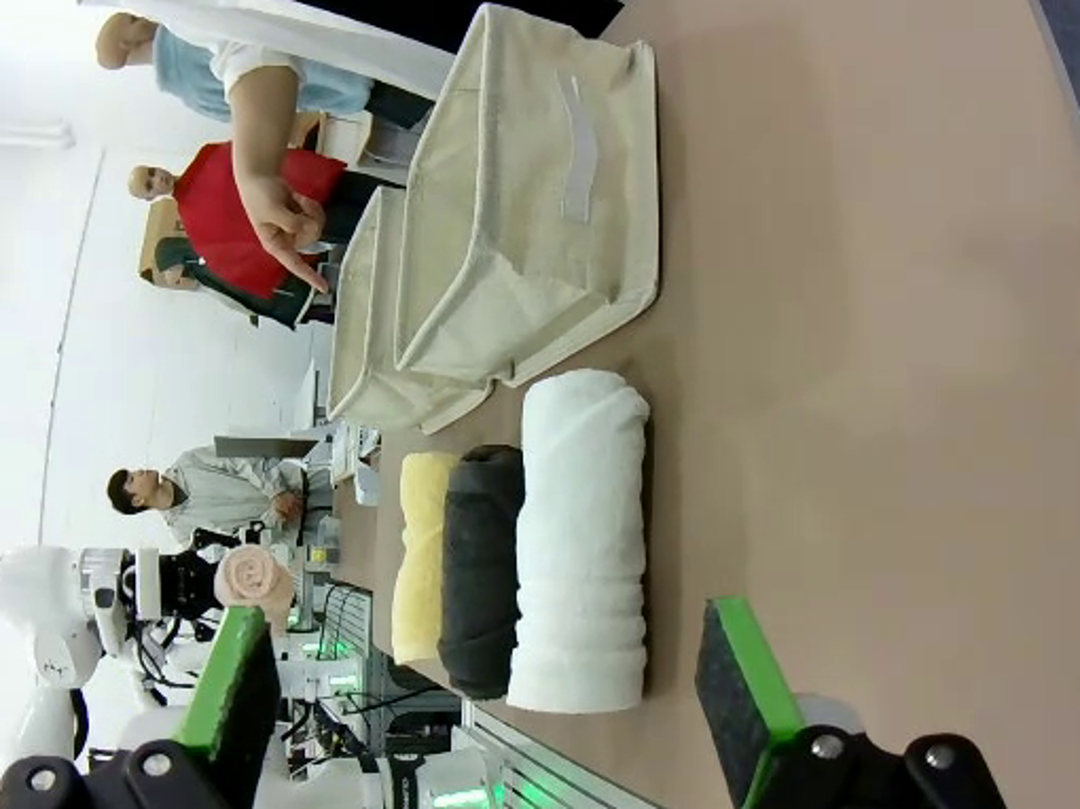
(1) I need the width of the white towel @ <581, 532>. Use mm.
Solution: I'd estimate 80 mm.
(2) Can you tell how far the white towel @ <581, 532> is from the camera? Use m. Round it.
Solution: Maybe 0.44 m.
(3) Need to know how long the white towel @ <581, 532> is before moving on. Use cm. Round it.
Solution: I'd put the white towel @ <581, 532> at 21 cm.
